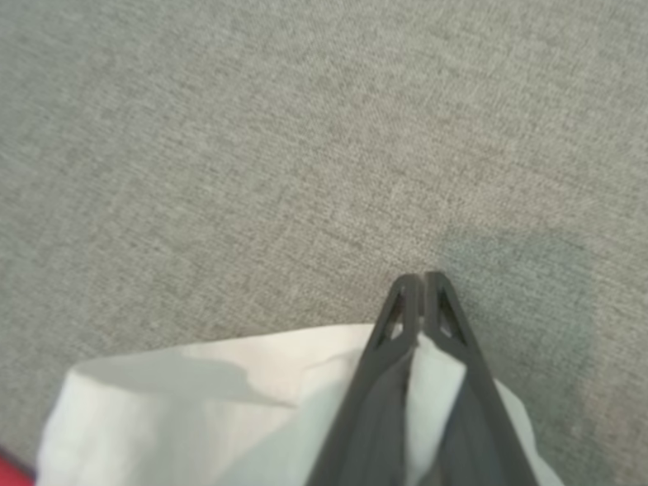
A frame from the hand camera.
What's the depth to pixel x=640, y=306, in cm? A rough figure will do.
7 centimetres
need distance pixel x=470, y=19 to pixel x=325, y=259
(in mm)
72 millimetres
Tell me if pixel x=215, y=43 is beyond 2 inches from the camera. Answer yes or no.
yes
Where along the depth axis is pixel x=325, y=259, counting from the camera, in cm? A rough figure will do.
9 centimetres
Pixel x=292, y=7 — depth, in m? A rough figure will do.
0.11 metres
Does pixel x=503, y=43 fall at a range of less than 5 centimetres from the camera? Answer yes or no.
no
